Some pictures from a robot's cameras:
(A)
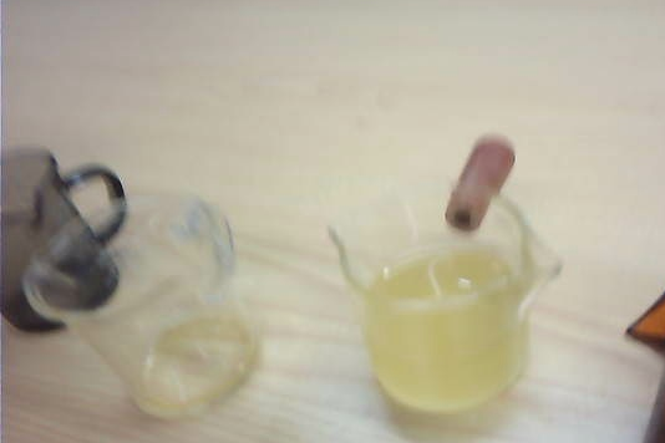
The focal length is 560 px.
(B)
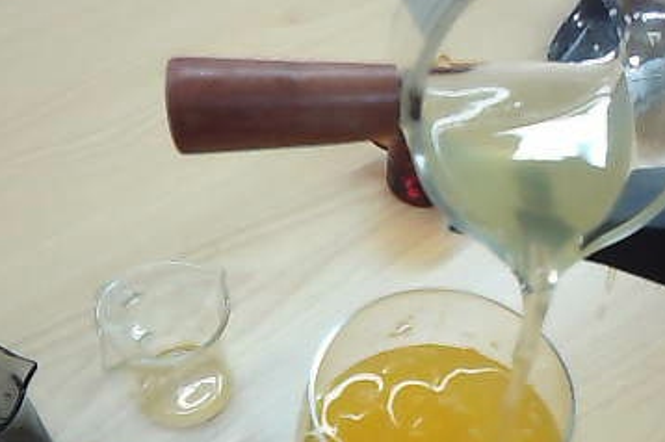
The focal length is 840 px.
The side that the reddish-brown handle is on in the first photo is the right.
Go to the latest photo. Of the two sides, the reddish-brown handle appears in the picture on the left.
